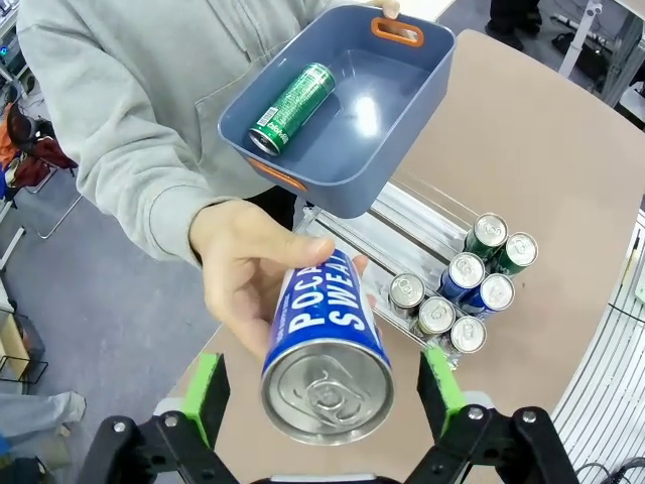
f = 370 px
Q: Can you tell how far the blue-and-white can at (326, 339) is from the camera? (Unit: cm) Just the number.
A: 14.2
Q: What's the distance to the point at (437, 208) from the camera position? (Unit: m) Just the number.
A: 0.662
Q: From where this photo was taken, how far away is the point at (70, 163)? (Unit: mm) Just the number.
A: 1799
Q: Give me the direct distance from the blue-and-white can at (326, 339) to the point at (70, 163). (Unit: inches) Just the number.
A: 91.7
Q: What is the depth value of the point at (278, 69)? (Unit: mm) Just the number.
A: 442
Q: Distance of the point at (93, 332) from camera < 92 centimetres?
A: no
